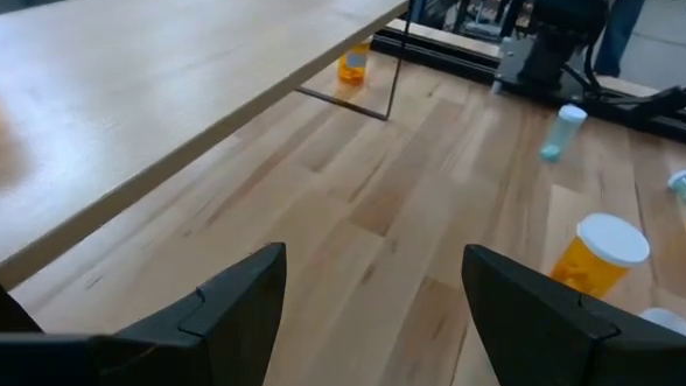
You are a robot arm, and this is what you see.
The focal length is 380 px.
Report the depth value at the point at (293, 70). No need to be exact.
About 0.23 m.

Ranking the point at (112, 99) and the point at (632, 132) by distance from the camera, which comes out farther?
The point at (632, 132).

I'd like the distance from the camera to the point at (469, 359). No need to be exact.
About 0.26 m.

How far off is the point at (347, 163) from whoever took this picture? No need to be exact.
About 0.41 m.

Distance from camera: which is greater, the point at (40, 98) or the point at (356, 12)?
The point at (356, 12).

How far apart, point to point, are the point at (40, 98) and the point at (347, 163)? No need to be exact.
About 0.27 m.

